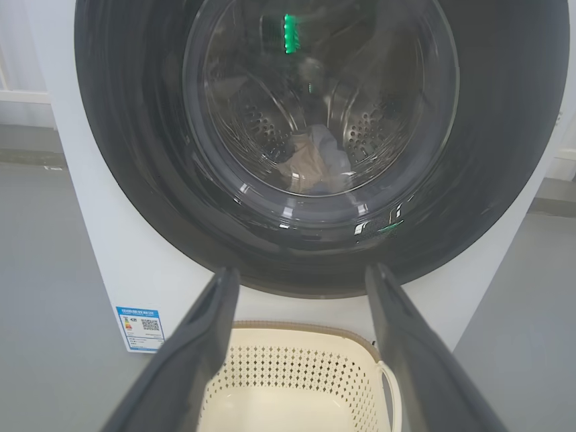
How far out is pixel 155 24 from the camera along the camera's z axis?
303 mm

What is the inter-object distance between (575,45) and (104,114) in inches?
18.51

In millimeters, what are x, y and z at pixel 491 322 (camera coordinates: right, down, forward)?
(441, 232, 682)

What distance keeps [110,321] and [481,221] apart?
0.640 metres

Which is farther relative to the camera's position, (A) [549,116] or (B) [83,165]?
(B) [83,165]

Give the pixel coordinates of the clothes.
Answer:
(312, 162)

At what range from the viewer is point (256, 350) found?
0.509m

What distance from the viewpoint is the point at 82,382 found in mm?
533

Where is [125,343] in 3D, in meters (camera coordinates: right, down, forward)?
(-0.271, 0.214, 0.563)

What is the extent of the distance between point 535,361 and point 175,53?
2.568 feet

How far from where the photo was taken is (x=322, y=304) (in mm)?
488

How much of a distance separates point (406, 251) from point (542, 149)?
0.175m

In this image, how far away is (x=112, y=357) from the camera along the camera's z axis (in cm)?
57.4

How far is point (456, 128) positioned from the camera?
0.332 meters

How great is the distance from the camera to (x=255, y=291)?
0.479 metres

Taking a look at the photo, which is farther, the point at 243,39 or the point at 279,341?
the point at 279,341

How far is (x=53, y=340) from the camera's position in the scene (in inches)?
23.26

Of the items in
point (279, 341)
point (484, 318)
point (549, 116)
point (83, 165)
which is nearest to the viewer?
point (549, 116)
